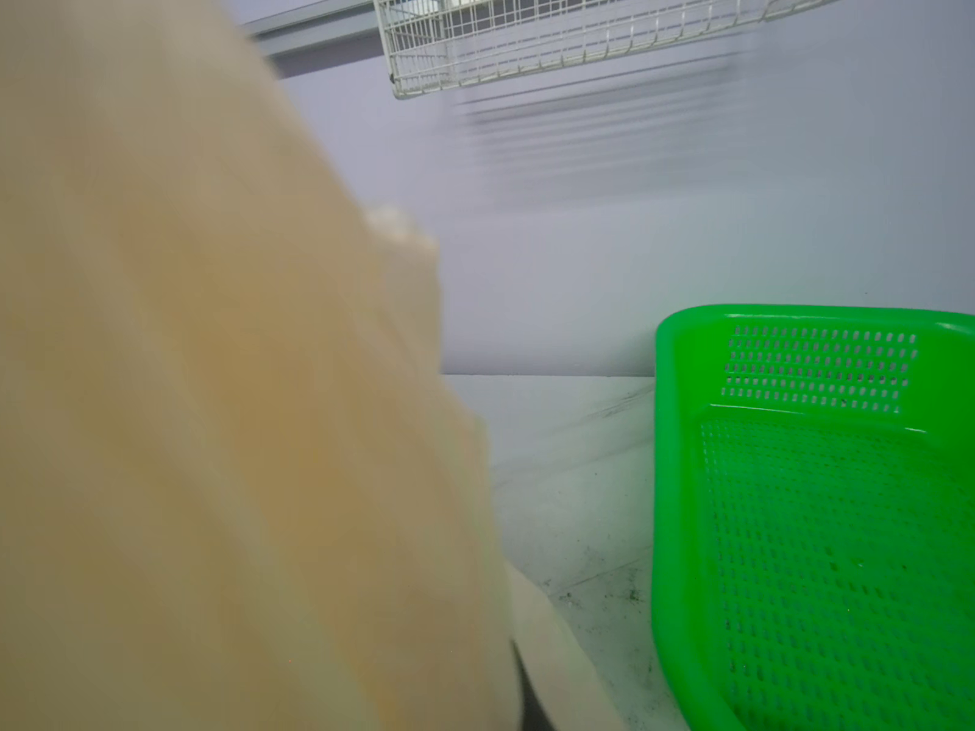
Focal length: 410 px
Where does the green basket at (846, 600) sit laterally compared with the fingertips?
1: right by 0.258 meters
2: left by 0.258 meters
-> 1
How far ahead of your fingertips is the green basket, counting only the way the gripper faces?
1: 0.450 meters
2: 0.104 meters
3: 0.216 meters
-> 2
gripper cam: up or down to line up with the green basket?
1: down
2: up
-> 1
